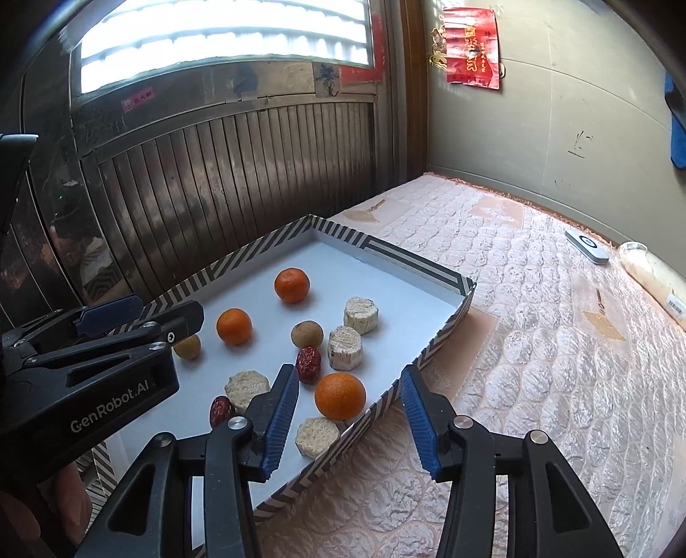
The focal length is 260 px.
Seen from the camera, the spot at <215, 241> lies at a depth of 0.382 m.
Seen from the camera, the spot at <273, 463> lies at a depth of 0.071 m.
Seen from the camera, the spot at <413, 241> lies at a depth of 0.335 m.
Seen from the camera, the spot at <322, 305> lies at a depth of 0.250 m.
Seen from the camera, the spot at <423, 504> lies at a depth of 0.120 m.
